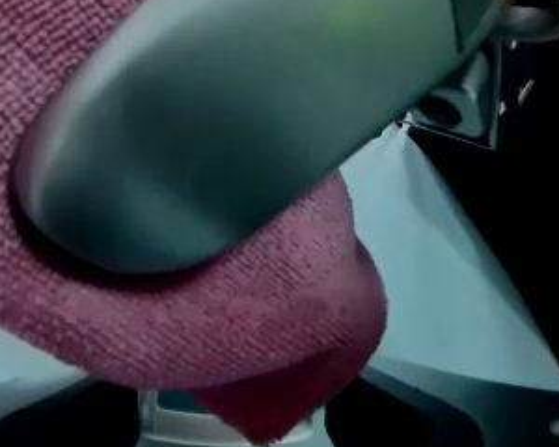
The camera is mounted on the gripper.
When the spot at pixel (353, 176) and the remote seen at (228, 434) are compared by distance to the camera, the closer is the remote seen at (228, 434).
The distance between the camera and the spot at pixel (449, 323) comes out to 13.9 cm.
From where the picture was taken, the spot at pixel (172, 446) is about 8.0 cm away.
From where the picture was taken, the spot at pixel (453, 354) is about 12.7 cm away.
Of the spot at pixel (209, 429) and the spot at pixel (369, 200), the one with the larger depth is the spot at pixel (369, 200).
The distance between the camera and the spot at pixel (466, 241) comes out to 18.3 cm.
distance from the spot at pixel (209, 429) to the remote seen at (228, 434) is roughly 0.8 cm
